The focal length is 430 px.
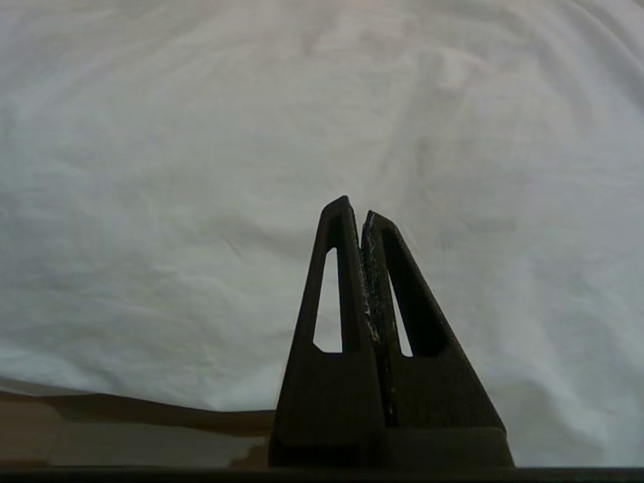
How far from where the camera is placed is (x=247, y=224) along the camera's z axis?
28.7cm

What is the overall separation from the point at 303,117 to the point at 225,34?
4.21 inches

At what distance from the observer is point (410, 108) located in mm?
315

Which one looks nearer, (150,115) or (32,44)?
(150,115)

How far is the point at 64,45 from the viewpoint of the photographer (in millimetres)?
355

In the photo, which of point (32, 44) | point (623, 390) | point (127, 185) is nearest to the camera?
point (623, 390)

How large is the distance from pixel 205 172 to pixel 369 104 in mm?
124

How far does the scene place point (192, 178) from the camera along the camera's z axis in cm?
28.4

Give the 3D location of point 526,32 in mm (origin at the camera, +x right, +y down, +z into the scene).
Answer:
(168, -172, 352)

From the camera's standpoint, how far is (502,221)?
263 millimetres

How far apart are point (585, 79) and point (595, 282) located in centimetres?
16.4

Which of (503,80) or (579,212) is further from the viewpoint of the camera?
(503,80)

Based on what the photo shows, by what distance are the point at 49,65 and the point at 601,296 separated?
1.369ft

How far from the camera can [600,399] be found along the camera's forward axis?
23.0 cm

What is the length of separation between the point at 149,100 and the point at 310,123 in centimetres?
10.9

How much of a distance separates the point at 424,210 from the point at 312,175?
0.079 meters

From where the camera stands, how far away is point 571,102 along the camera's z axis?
0.300m

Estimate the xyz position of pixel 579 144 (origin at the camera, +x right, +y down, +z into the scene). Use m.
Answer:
(0.167, -0.063, 0.277)

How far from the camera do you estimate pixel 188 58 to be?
0.307 meters

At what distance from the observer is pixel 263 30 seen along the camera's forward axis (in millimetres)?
336

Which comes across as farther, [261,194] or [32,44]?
[32,44]

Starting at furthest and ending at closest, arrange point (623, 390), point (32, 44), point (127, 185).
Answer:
point (32, 44) → point (127, 185) → point (623, 390)

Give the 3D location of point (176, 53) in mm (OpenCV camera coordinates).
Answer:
(-104, -135, 312)
